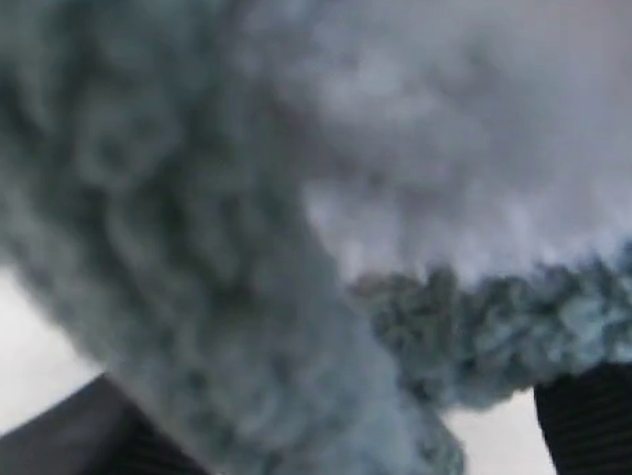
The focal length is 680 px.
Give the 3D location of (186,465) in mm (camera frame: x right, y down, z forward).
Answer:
(-17, 30, 96)

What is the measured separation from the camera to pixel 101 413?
82 mm

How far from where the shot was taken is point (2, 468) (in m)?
0.07

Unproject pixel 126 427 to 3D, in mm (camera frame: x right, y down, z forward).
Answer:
(-21, 21, 79)

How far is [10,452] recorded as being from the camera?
0.07m

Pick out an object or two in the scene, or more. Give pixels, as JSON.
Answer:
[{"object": "scarf", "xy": [263, 333]}]

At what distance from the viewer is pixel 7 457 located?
0.07 metres

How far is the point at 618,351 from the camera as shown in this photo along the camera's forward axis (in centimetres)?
8.8

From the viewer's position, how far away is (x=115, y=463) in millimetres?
73

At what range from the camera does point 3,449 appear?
0.245ft

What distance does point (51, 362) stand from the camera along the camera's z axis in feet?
0.48
